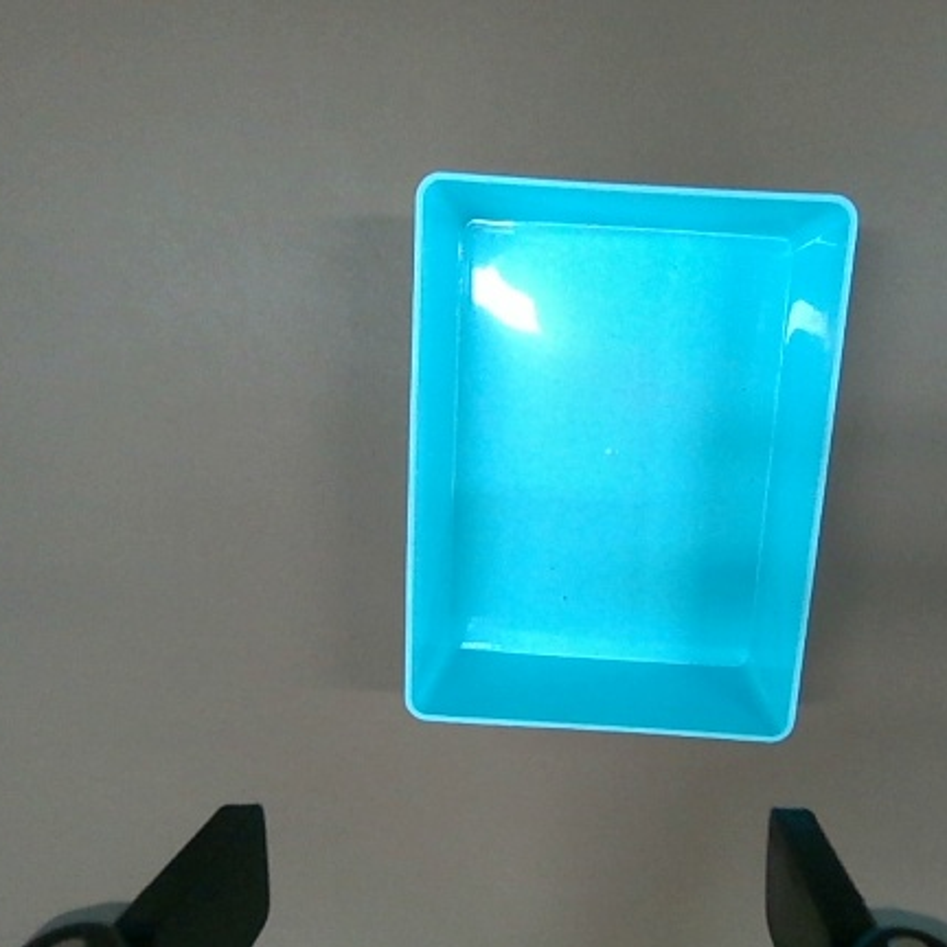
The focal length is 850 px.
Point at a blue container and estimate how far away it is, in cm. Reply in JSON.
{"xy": [610, 505], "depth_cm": 59.9}
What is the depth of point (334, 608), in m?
0.617
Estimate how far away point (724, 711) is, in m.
0.553
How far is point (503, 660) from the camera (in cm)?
60.9
